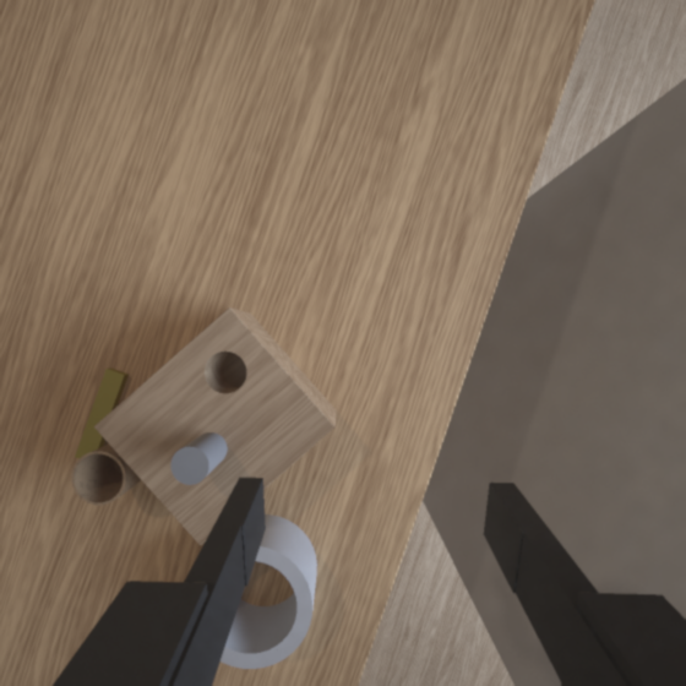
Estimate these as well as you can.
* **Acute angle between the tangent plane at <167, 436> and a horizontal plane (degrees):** 0
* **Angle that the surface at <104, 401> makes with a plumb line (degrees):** 90
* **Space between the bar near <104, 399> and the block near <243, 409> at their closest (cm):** 2.2
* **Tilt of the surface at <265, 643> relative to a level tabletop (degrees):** 89
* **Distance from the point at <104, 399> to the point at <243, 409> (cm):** 15.3
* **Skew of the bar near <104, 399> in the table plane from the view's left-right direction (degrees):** 70
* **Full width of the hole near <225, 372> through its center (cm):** 3.3
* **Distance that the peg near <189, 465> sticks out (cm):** 3.5
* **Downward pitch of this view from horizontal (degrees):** 89
